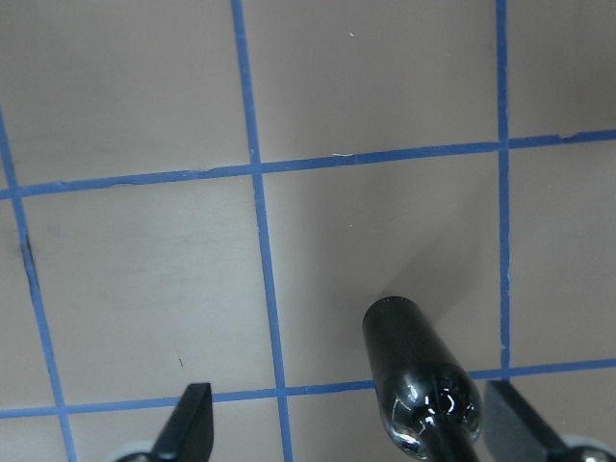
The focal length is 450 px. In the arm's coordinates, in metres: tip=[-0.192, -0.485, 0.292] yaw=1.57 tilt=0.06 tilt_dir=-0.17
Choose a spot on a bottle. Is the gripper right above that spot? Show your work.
Bottle: at (419, 386)
Spot straight below the gripper: (326, 241)
Gap right in the picture ≈ 0.060 m
Gap up in the picture ≈ -0.072 m
Picture right, in the arm's axes = (cos(yaw), sin(yaw)) = (cos(1.57), sin(1.57)) = (0.001, 1.000)
Picture up, in the arm's axes = (-sin(yaw), cos(yaw)) = (-1.000, 0.001)
Move = gap right × picture right + gap up × picture up = 0.060 × (0.001, 1.000) + (-0.072) × (-1.000, 0.001) = (0.072, 0.060) m
Goal = tip + move = (-0.192, -0.485) + (0.072, 0.060) = (-0.120, -0.425) m
Distance to move = √(0.072² + 0.060²) = 0.094 m
Lined up (within 0.02 m)? 0.094 ≥ 0.02, so no
